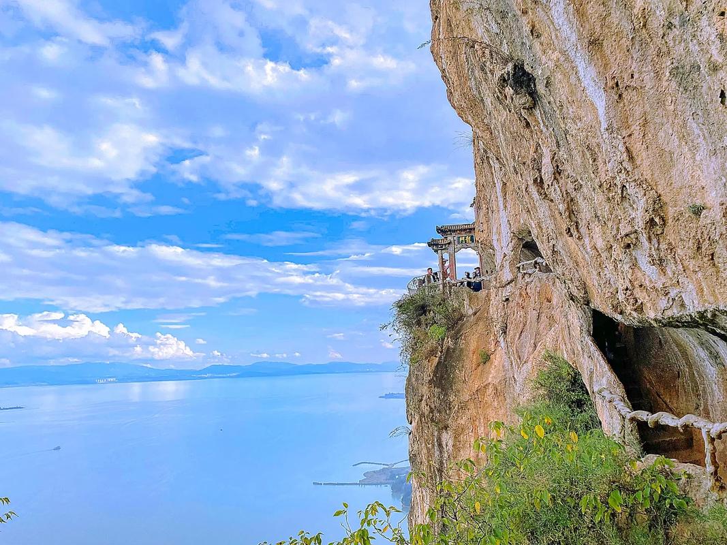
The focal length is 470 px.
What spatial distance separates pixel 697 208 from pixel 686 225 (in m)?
0.23

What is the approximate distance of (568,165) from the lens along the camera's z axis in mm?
5578

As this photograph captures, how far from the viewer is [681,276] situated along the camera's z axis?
4.73 meters

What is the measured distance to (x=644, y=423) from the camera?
6762 millimetres

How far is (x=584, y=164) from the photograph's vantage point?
5293mm

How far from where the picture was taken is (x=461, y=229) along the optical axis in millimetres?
21359

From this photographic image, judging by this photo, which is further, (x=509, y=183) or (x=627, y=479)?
(x=509, y=183)

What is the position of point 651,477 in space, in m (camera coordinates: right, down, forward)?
(3.12, 2.23, 5.07)

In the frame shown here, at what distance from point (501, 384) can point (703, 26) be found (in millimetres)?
10787

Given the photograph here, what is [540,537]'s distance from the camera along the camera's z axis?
5141 millimetres

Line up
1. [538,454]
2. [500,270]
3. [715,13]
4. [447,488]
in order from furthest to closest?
[500,270], [538,454], [447,488], [715,13]

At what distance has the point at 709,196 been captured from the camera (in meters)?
4.12

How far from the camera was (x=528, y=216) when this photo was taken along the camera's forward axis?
24.1ft

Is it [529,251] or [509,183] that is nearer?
[509,183]

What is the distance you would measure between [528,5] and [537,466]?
5.24 meters

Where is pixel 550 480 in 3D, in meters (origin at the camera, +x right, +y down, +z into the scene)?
(2.08, 2.31, 5.19)

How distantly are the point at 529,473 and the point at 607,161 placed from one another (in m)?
3.61

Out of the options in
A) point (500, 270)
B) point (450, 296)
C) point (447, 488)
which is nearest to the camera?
point (447, 488)

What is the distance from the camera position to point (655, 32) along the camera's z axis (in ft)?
13.6

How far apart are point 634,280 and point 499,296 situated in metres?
8.15

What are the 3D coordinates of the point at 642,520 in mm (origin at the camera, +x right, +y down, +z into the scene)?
(3114, 2768, 5215)

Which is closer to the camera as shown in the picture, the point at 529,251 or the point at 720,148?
the point at 720,148

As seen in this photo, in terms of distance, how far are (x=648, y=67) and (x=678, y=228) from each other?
1533mm
